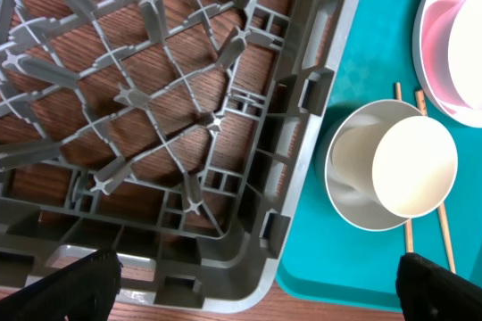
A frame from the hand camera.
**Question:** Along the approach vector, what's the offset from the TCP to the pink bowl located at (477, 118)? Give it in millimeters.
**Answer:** 240

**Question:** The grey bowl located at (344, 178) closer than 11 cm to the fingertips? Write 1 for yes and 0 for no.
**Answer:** 0

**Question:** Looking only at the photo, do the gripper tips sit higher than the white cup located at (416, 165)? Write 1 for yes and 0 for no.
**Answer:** 0

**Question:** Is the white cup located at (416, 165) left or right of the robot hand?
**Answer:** right

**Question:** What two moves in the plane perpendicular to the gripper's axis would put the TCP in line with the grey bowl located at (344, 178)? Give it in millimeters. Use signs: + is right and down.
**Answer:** (75, 54)

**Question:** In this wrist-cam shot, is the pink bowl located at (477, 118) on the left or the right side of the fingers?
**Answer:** right

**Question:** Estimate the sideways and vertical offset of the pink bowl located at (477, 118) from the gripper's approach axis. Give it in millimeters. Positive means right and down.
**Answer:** (243, 25)

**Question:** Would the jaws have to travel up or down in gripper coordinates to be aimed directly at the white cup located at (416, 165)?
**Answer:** down

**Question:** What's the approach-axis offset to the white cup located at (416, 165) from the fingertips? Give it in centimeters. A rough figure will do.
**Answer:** 12

